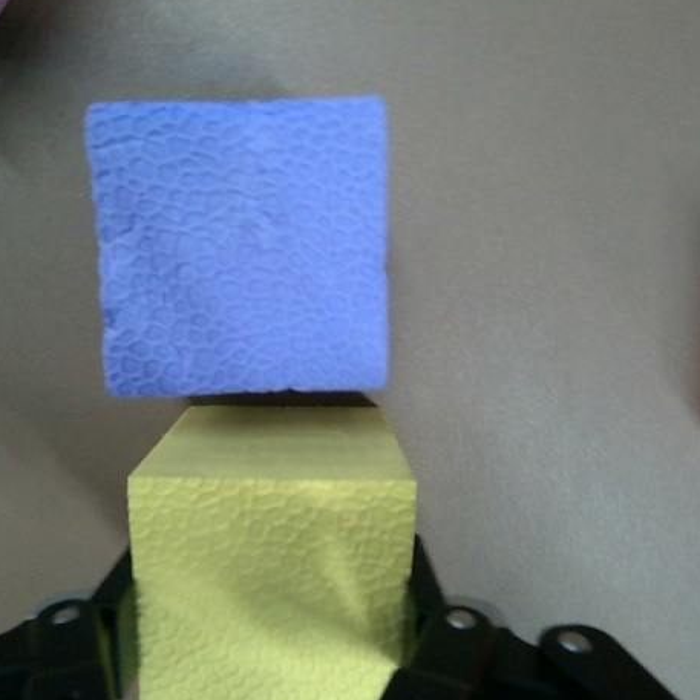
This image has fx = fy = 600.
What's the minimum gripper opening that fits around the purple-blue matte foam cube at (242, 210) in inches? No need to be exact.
2 inches

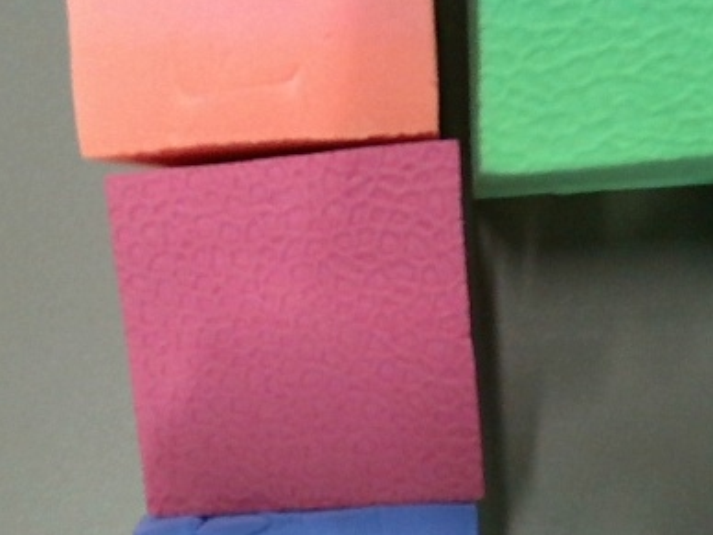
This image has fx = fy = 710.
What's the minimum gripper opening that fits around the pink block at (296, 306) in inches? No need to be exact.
2 inches

